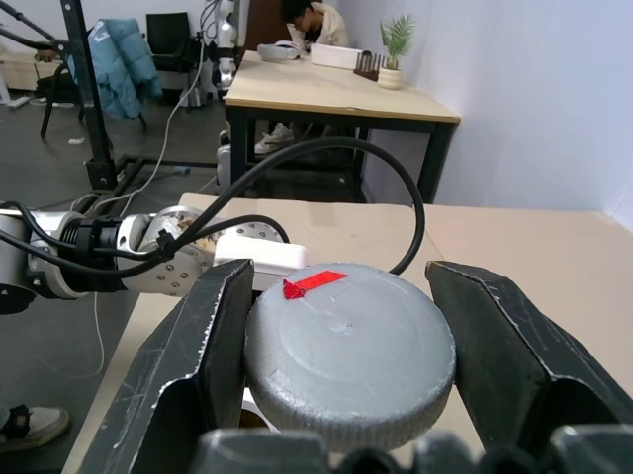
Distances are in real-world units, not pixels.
point (281, 356) → point (384, 320) length - 23 millimeters.
distance camera to point (281, 356) - 76 millimeters.
lens-to-point (239, 261) distance - 91 millimeters.
nearest to cam (point (414, 369)|point (351, 272)) - Point (414, 369).
Euclidean distance point (374, 286) to point (239, 261) - 32 millimeters.
camera depth of point (413, 349) - 78 millimeters.
depth to point (374, 286) - 93 millimeters.
camera depth of point (384, 320) - 83 millimeters.
